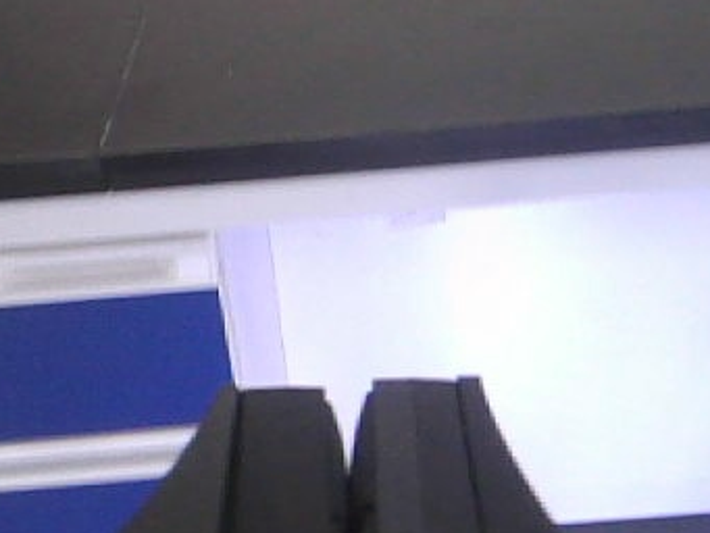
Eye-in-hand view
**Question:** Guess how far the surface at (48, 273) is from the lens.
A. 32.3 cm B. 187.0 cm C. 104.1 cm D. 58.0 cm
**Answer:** D

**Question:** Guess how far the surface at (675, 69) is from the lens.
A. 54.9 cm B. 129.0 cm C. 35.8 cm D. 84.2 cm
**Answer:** A

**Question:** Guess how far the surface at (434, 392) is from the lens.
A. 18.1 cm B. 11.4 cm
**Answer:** B

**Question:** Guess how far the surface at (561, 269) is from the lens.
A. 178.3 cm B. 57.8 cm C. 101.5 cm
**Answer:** C

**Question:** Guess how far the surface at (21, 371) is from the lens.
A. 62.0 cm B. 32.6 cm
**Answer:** A

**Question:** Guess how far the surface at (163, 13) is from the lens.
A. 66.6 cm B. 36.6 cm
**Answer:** A

